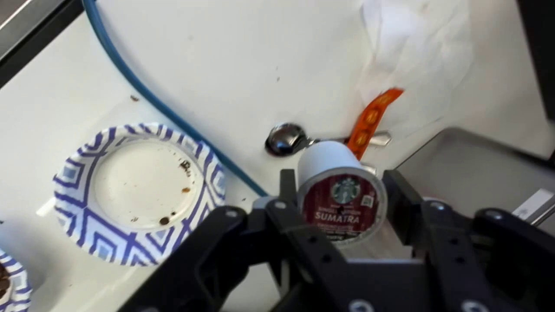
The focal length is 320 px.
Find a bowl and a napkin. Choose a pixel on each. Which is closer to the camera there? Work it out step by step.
Bowl: pixel (139, 186), depth ≈ 33.0 cm
Napkin: pixel (416, 60), depth ≈ 37.1 cm
Compare the depths: 33.0 < 37.1
Answer: bowl
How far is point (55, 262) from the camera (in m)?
0.334
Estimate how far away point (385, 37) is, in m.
0.347
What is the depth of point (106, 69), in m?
0.285
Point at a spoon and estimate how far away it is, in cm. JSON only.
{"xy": [286, 138], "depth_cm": 33.9}
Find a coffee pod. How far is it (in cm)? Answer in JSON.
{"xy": [338, 195], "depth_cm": 15.8}
